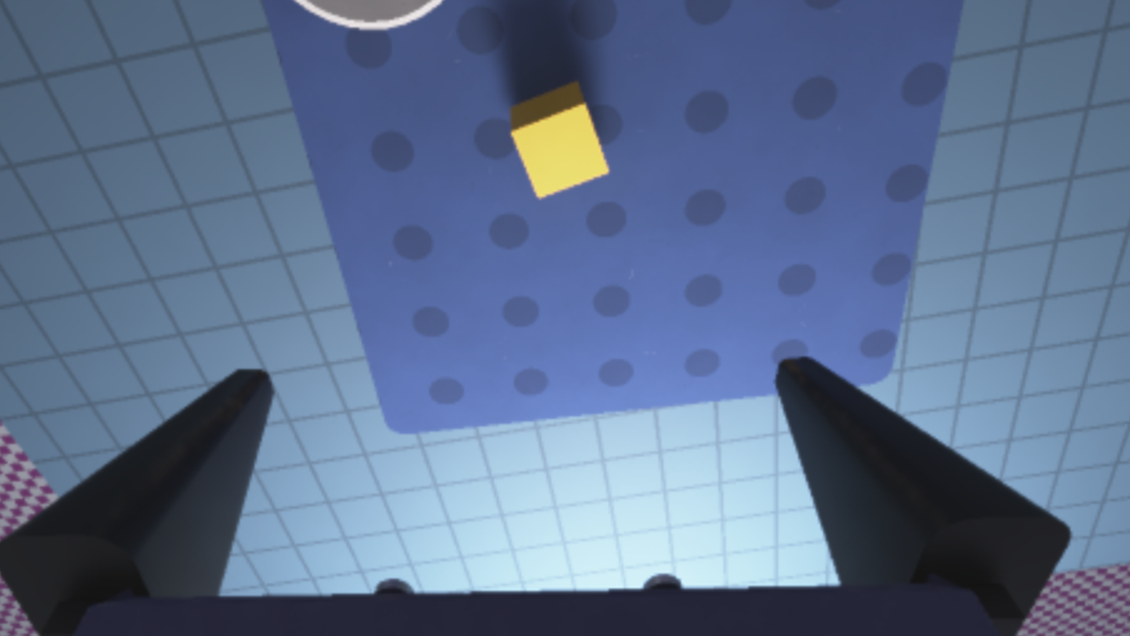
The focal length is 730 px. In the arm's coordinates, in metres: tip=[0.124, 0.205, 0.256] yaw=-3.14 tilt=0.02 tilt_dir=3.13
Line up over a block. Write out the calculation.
Block: pixel (557, 140)
Where the gripper would land: (507, 54)
Gap right in the image: about 0.024 m
Gap up in the image: about -0.032 m
Image right, in the arm's axes = (cos(yaw), sin(yaw)) = (cos(-3.14), sin(-3.14)) = (-1.000, -0.002)
Image up, in the arm's axes = (-sin(yaw), cos(yaw)) = (0.002, -1.000)
Move = gap right * image right + gap up * image up = 0.024 * (-1.000, -0.002) + (-0.032) * (0.002, -1.000) = (-0.024, 0.032) m
New position = tip + move = (0.124, 0.205) + (-0.024, 0.032) = (0.100, 0.237) m
Distance to move = sqrt((-0.024)^2 + 0.032^2) = 0.040 m
Lined up already (within 0.02 m)? 0.040 >= 0.02, so no
